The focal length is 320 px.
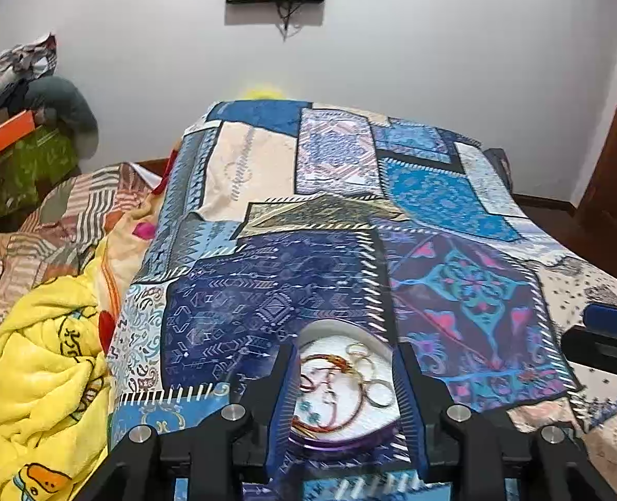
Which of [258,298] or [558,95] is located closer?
[258,298]

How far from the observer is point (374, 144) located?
680mm

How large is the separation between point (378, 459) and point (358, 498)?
3.2 centimetres

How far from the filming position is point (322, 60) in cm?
121.4

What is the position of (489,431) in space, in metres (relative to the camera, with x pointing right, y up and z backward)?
(0.043, -0.044, -0.060)

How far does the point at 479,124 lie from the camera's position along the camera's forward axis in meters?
1.406

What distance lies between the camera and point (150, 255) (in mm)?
386

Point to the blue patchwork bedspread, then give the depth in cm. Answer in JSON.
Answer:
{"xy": [252, 302], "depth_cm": 27.2}

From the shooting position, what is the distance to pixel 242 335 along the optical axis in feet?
0.804

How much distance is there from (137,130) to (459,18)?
62.77 inches

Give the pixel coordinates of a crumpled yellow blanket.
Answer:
(45, 379)

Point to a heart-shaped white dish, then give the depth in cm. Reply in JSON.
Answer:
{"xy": [334, 328], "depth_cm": 23.2}

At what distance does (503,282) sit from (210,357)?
305mm

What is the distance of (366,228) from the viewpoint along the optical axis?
356 millimetres

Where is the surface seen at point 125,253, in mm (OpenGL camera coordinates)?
(-280, 0, -428)

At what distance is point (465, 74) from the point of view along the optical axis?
1.236m

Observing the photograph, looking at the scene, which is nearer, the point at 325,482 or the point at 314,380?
the point at 325,482

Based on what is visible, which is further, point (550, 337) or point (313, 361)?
point (550, 337)

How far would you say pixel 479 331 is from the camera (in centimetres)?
26.2

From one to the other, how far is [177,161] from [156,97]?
99.1 centimetres
